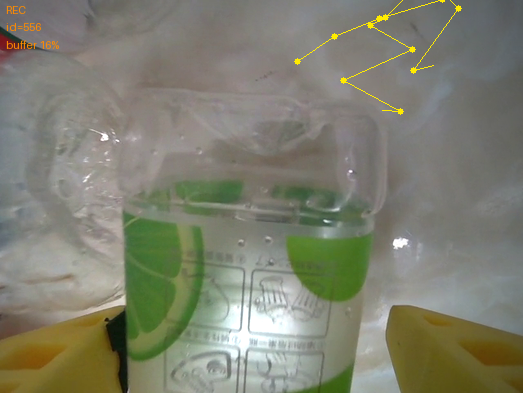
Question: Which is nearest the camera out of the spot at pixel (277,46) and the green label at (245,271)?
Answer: The green label at (245,271) is closer to the camera.

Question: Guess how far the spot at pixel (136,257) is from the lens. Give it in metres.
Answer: I'd say 0.063 m.

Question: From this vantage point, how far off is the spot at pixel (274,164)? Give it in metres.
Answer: About 0.100 m from the camera.

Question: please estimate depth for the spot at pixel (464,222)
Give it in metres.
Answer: Around 0.111 m.

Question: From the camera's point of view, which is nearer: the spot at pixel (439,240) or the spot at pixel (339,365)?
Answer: The spot at pixel (339,365).

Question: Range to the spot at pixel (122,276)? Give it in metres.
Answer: Roughly 0.125 m.

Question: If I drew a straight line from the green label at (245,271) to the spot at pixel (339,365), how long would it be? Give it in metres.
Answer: Approximately 0.029 m.

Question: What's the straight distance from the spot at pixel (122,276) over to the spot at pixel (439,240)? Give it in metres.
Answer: 0.119 m

